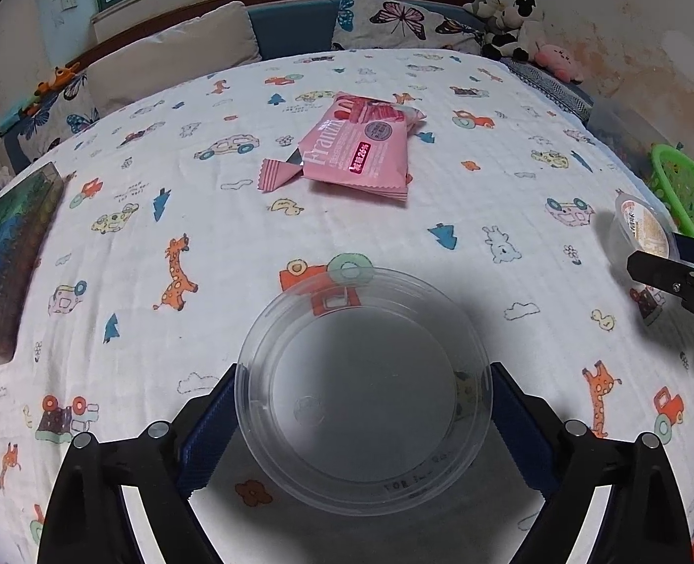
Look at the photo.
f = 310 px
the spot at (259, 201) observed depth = 18 cm
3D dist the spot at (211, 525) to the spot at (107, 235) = 20 cm
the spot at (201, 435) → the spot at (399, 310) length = 10 cm
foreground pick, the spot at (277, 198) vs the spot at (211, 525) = The spot at (211, 525)
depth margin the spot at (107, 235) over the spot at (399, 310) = 4 cm
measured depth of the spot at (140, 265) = 15 cm
